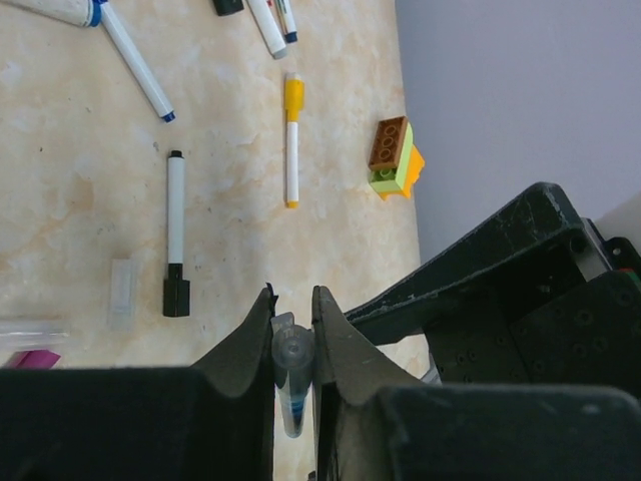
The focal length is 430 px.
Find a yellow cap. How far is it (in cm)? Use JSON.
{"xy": [294, 85], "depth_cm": 36.1}
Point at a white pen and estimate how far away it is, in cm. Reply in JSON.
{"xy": [114, 27], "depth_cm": 24.2}
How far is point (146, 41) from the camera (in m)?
0.267
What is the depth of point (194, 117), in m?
0.294
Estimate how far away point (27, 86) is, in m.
0.214
